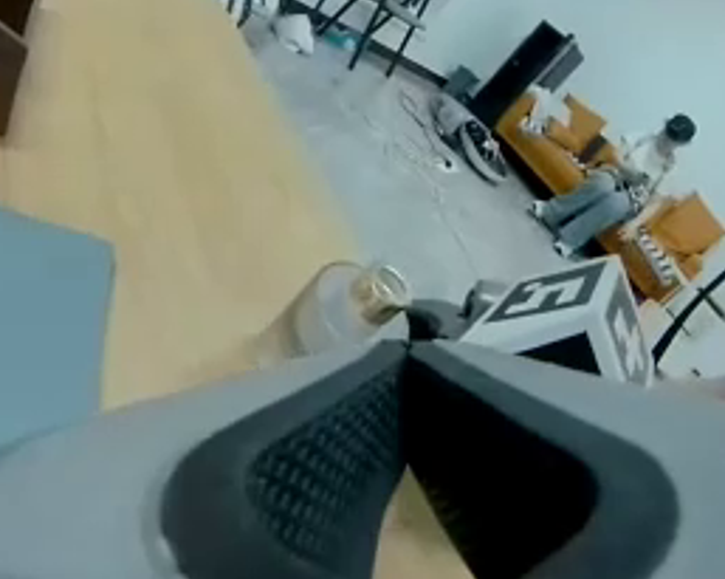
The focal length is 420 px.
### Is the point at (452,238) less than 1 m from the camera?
no

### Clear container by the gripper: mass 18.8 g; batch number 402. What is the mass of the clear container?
18.8 g

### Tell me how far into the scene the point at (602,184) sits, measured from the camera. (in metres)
around 2.28 m

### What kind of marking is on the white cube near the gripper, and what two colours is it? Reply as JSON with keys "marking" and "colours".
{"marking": "square fiducial-style pattern", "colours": ["black", "white"]}

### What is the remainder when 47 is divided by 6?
The remainder is 5, because 6 times 7 is 42 and 47 minus 42 is 5.

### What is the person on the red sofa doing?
The sofa is orange-brown, not red; they're sitting.

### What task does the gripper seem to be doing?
Possibly reaching for a clear container on the table

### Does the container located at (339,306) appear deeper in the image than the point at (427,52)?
no

